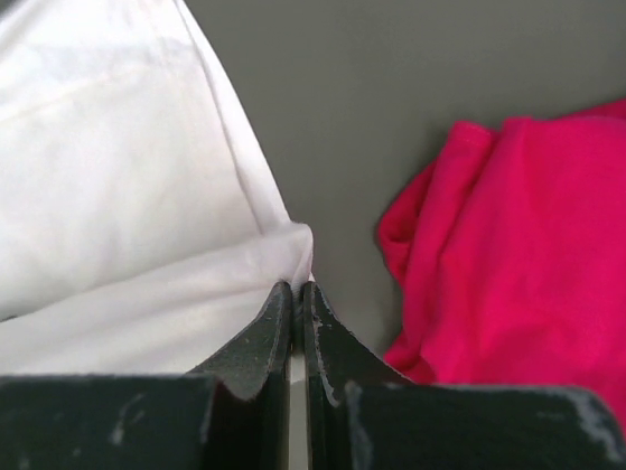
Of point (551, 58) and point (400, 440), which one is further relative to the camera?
point (551, 58)

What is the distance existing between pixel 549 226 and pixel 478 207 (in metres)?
0.037

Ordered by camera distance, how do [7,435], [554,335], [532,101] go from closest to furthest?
1. [7,435]
2. [554,335]
3. [532,101]

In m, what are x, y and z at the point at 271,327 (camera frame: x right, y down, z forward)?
(-0.010, 0.021, 0.101)

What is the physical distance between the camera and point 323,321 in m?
0.105

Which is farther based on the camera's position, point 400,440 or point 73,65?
point 73,65

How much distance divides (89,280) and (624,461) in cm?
30.8

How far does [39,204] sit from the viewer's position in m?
0.292

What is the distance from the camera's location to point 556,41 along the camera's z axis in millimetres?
281

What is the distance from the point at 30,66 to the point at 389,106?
240mm

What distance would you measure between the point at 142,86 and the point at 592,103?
0.294 metres

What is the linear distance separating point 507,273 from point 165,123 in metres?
0.230

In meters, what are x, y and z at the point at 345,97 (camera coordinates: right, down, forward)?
(0.021, -0.090, 0.287)

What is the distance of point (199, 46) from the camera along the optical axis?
0.291 meters

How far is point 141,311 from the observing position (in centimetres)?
23.0

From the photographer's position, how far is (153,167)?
290 millimetres

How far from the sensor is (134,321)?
0.228 m

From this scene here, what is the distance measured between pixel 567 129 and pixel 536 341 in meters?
0.112

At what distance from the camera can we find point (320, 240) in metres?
0.286

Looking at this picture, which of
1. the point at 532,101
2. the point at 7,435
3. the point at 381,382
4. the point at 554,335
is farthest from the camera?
the point at 532,101

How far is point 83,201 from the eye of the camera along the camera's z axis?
11.46 inches

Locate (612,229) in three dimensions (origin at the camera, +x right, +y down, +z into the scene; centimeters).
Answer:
(15.5, -0.3, 22.6)

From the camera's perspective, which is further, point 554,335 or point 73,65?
point 73,65
